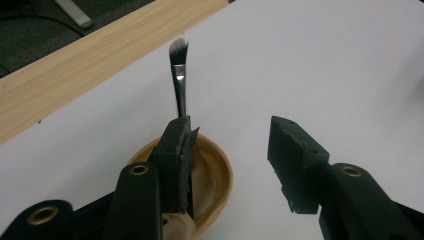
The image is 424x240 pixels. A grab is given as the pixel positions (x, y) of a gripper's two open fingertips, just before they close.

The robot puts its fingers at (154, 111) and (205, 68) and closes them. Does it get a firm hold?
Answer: Yes

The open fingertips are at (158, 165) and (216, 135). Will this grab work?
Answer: No

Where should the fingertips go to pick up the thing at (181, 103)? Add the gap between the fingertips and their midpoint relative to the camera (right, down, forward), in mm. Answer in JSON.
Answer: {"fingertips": [[155, 88], [202, 90]], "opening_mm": 32, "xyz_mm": [-23, -21, 148]}

